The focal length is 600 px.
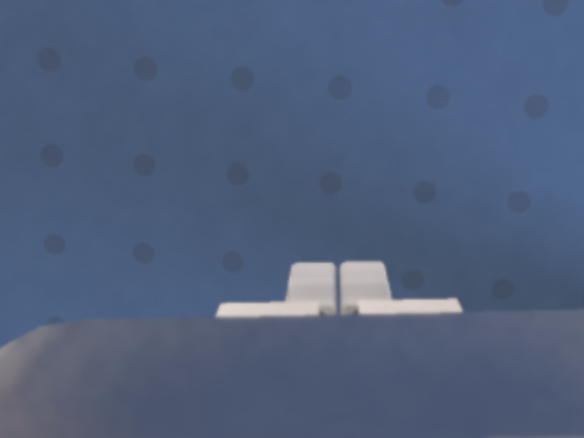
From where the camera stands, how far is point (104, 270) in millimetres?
223

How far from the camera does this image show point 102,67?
0.203 meters

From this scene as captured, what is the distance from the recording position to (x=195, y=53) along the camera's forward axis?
199 mm

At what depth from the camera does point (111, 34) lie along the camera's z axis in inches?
7.87

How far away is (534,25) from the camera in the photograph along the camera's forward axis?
18.6 cm

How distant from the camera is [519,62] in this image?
190 millimetres
